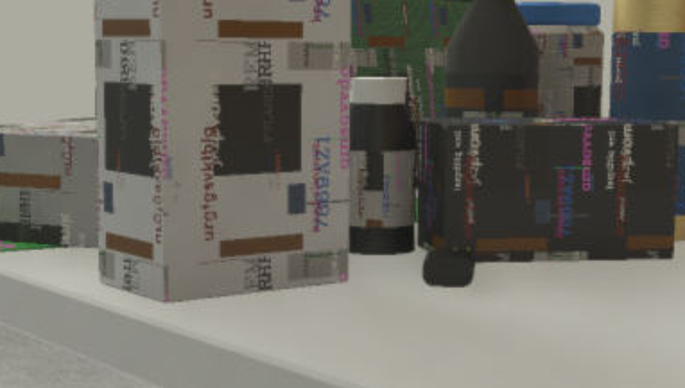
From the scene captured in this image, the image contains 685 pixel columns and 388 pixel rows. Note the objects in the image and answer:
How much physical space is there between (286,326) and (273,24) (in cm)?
14.4

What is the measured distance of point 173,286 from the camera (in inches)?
23.88

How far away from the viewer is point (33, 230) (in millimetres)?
769

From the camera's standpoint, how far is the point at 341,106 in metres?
0.651

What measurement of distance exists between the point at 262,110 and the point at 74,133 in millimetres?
181

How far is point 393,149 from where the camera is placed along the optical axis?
0.744m

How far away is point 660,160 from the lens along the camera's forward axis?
734 millimetres

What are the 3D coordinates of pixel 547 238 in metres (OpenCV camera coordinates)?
(0.107, 0.023, 0.729)

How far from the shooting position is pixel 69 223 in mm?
760

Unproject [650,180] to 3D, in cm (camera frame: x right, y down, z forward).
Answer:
(16.2, -0.7, 73.4)

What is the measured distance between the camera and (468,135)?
71.6cm

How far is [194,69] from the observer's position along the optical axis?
604mm
